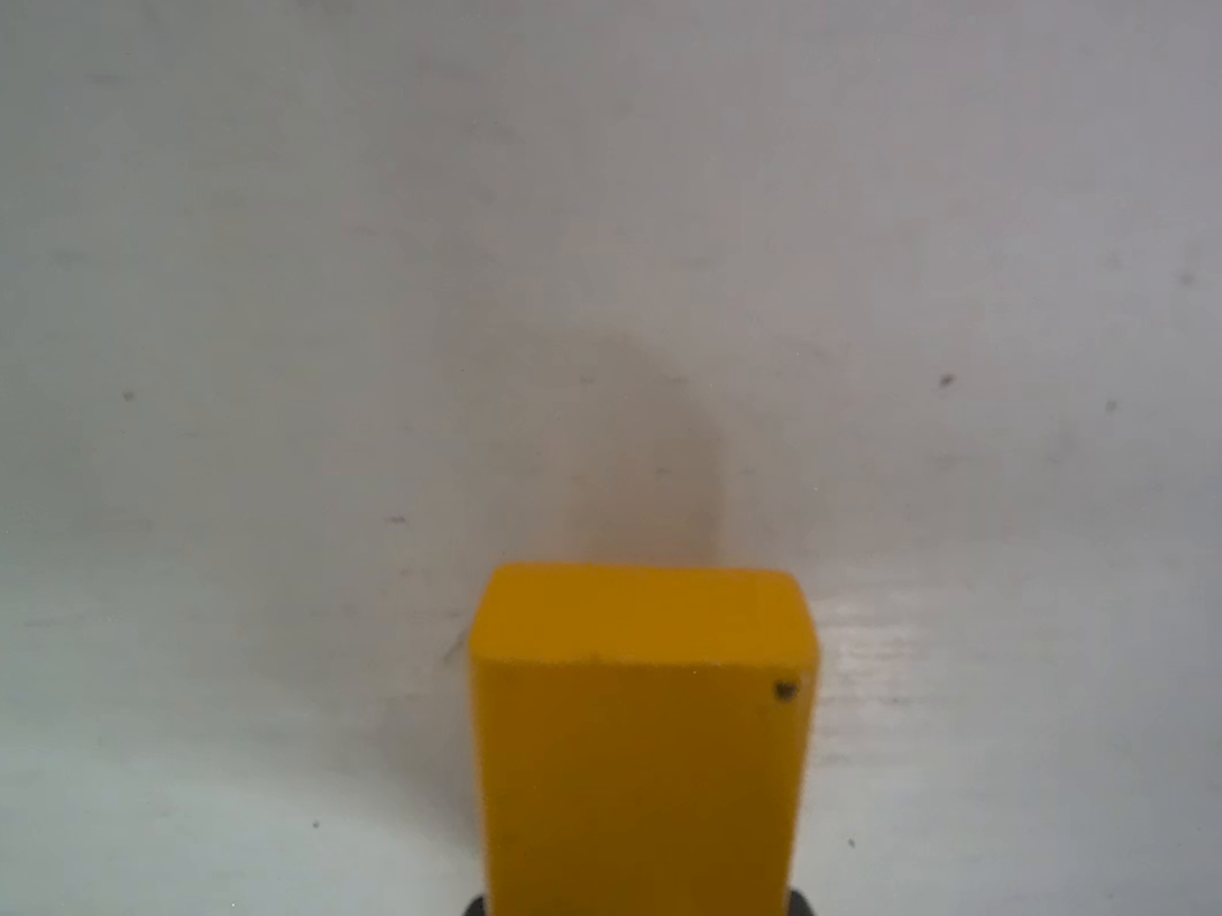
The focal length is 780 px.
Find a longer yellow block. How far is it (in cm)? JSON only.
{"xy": [642, 678], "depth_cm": 6.5}
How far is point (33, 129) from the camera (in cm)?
7.0
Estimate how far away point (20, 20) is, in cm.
6.6
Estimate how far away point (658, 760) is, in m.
0.069
